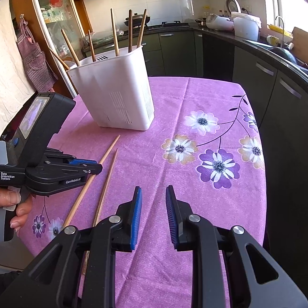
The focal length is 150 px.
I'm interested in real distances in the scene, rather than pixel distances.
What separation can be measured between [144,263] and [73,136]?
0.320 meters

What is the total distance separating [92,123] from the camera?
345mm

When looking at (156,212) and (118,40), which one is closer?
(156,212)

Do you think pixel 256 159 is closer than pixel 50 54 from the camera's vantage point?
Yes

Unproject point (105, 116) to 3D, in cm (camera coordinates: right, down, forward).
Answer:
(-10.0, -7.8, 28.5)

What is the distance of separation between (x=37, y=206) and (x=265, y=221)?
0.416 meters

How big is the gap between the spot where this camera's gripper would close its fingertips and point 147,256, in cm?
9.6

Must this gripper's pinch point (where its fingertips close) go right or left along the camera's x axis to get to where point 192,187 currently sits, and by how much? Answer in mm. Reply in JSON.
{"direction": "right", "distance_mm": 57}

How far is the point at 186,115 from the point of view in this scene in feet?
0.982

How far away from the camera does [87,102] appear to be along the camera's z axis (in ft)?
0.861

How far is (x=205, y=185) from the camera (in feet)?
0.664

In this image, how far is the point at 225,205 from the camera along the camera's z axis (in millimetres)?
178

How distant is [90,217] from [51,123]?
0.155 meters

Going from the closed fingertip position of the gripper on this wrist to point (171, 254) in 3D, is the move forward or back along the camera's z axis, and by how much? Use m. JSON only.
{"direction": "forward", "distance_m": 0.024}

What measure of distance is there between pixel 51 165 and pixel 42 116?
0.190ft

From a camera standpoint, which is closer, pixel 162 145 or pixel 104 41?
pixel 162 145

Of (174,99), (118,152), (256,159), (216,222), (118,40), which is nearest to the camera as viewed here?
(216,222)

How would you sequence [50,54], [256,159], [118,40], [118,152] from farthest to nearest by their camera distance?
1. [118,40]
2. [50,54]
3. [118,152]
4. [256,159]

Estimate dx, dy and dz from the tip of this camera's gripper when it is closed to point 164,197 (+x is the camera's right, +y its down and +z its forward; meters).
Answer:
(0.016, 0.023, 0.074)

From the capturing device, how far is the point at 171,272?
0.137 meters

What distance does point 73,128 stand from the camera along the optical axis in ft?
1.148

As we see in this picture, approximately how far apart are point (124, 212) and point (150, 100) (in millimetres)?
223

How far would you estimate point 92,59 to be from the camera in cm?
23.2

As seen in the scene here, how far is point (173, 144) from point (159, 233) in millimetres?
150

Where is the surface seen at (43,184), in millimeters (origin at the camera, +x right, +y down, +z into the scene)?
(-109, 30, 113)

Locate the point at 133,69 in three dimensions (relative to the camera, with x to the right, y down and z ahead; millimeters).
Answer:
(-29, -123, 187)

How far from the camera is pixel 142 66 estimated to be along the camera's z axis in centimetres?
20.2
